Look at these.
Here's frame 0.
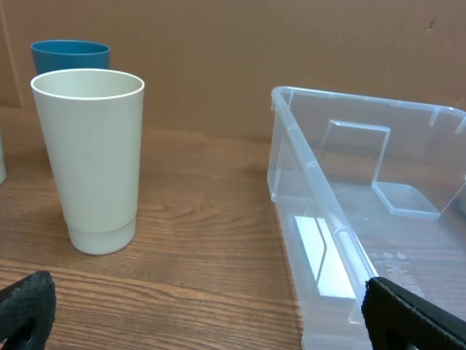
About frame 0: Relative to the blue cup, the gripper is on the right.
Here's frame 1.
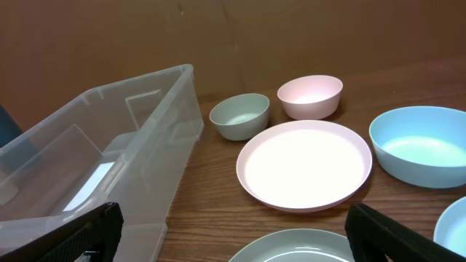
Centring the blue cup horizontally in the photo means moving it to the left.
